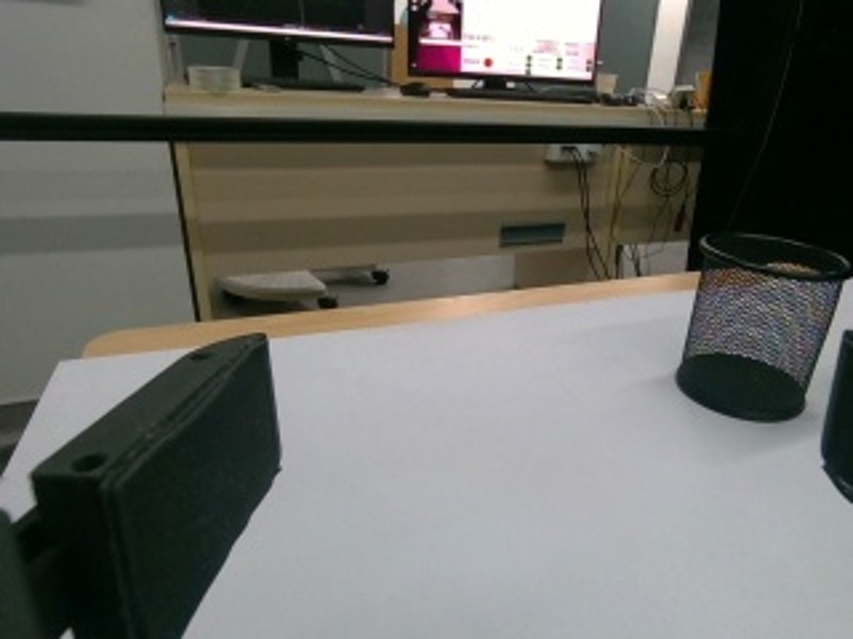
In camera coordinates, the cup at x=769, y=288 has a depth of thirty-three centimetres.
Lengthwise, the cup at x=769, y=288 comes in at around twelve centimetres.
